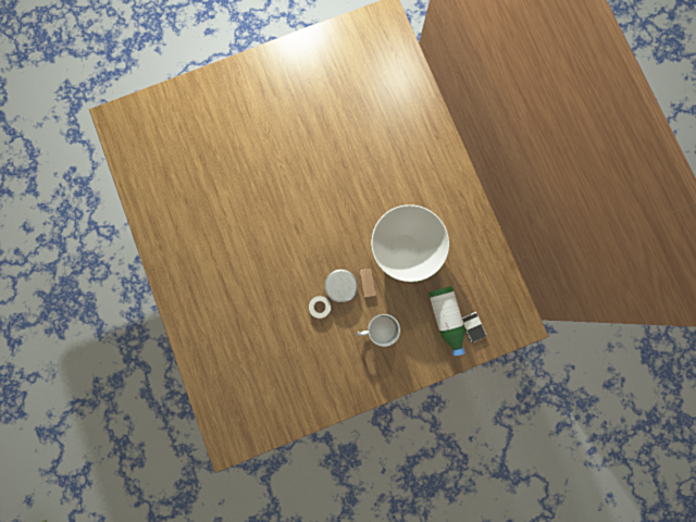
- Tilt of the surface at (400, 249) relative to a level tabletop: 0 deg
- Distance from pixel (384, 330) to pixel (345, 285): 15.5 cm
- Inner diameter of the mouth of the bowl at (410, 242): 18.5 cm
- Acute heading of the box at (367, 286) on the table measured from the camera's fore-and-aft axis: 7 deg
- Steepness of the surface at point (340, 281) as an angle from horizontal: 0 deg
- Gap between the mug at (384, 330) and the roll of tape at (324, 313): 8.9 cm
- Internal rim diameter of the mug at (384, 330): 7.2 cm
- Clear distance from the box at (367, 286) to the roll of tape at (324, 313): 9.1 cm
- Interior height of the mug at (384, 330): 5.7 cm
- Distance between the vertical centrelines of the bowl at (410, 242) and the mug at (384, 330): 22.2 cm
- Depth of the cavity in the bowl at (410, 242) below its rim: 9.3 cm
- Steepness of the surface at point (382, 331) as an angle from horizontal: 0 deg
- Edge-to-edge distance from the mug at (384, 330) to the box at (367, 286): 5.1 cm
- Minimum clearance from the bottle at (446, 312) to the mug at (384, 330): 9.9 cm
